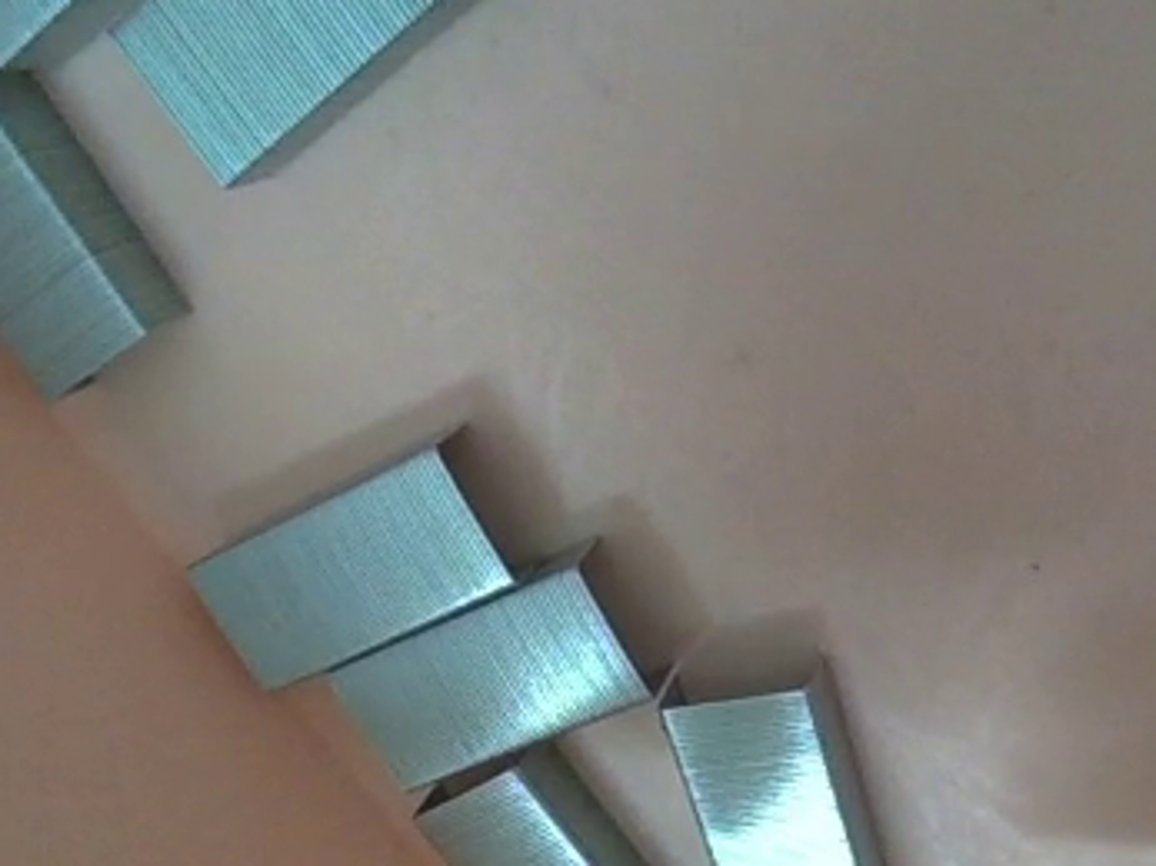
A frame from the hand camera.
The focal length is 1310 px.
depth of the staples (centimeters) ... 11
